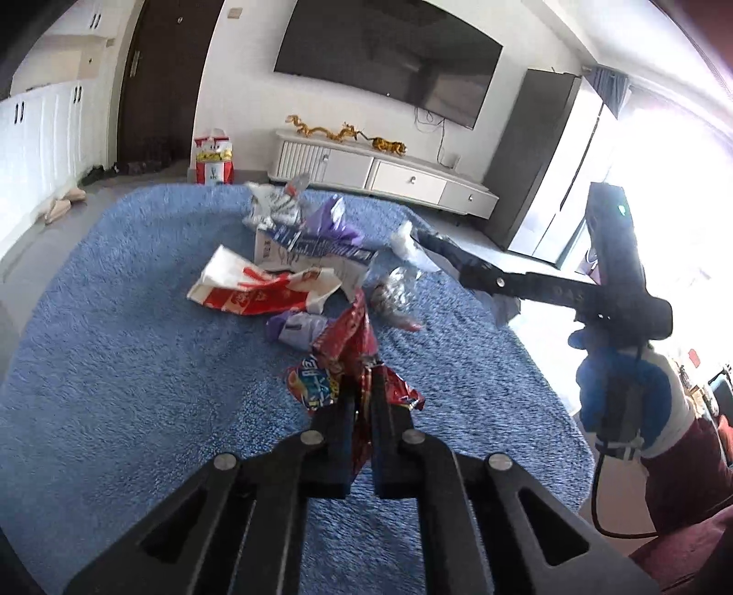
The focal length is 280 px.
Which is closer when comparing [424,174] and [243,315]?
[243,315]

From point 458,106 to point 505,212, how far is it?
955 mm

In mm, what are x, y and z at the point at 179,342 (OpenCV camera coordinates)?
(-150, 28, 195)

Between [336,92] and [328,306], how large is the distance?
6.097 feet

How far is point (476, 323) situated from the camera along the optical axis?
1.085 ft

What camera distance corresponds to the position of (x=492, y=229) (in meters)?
2.184

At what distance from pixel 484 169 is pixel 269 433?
268.3 cm

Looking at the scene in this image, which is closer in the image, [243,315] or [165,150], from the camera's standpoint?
[243,315]

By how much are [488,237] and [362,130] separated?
1.372 meters

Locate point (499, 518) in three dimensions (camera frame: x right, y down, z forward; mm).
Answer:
(31, 48, 46)

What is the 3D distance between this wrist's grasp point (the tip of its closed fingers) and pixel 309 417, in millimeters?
79

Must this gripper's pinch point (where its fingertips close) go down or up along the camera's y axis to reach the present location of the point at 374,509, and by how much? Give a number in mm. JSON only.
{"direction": "down", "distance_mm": 92}

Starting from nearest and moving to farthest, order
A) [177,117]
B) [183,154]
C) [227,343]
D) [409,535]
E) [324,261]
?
[409,535]
[227,343]
[324,261]
[177,117]
[183,154]

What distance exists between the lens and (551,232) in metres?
2.065

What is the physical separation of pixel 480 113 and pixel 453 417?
2.476 metres

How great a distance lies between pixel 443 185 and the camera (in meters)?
1.873

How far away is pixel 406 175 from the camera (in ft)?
5.764

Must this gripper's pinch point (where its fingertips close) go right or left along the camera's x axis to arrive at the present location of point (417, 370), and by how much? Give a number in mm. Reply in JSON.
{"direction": "right", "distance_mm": 50}

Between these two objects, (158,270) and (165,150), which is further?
(165,150)

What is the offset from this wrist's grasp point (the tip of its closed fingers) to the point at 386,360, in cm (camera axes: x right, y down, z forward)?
(2.2, 1.2, 11.8)

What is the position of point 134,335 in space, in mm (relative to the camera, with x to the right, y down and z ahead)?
(-196, 23, 181)

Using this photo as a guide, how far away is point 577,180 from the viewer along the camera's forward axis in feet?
5.615

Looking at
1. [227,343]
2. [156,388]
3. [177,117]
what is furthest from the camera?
[177,117]

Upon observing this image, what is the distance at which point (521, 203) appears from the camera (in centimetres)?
187.5

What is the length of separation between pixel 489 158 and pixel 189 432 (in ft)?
8.954

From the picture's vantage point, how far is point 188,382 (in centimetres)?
17.4

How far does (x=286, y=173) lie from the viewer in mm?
1534
